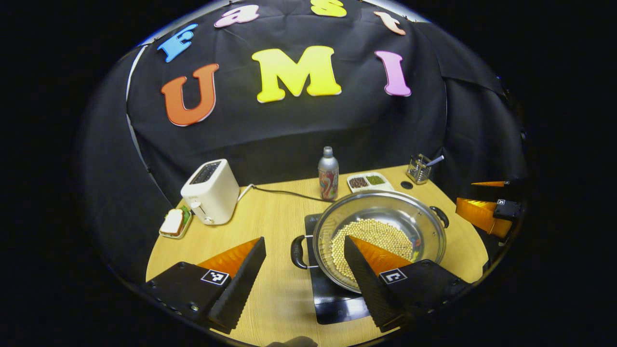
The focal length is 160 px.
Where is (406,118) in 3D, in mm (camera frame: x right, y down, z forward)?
(490, -328, 602)

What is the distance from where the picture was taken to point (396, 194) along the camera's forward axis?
32.2 centimetres

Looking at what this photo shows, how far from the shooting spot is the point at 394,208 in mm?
321

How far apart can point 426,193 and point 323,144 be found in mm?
471

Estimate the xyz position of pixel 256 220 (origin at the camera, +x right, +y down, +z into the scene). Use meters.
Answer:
(-0.159, 0.157, 0.443)

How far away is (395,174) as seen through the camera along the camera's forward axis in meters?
0.608

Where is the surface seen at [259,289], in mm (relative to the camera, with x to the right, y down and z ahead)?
(-97, 256, 217)

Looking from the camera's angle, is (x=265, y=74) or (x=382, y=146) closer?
(x=265, y=74)

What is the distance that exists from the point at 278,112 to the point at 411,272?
608 mm

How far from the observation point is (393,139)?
65.8cm

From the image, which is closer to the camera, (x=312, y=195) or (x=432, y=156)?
(x=312, y=195)

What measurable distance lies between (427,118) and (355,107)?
475mm

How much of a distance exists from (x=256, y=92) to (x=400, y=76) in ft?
2.117

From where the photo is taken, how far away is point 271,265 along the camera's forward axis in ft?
0.914

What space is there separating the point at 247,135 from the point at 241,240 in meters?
0.438

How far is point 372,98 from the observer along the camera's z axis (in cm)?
53.8

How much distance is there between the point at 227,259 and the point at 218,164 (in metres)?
0.492

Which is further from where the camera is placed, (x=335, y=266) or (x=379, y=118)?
(x=379, y=118)

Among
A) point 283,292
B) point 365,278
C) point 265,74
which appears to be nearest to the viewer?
point 365,278

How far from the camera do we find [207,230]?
0.400m

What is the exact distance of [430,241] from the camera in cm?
22.3

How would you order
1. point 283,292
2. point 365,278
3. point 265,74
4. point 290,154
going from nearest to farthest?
point 365,278, point 283,292, point 265,74, point 290,154

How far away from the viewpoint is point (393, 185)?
0.532m
